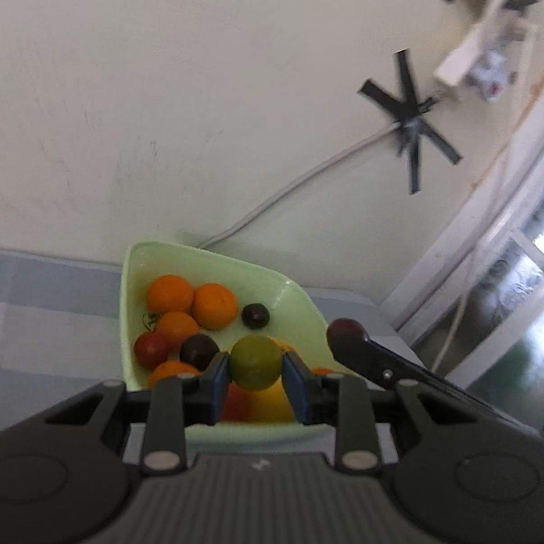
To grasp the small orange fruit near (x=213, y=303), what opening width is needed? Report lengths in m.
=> approx. 0.04 m
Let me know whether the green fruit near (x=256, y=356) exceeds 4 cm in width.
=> nope
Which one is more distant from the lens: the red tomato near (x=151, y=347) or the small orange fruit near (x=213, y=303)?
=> the small orange fruit
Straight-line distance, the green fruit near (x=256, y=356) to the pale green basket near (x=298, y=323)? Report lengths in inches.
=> approx. 7 in
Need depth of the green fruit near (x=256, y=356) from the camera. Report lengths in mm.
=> approx. 137 mm
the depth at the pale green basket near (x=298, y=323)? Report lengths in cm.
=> approx. 31 cm
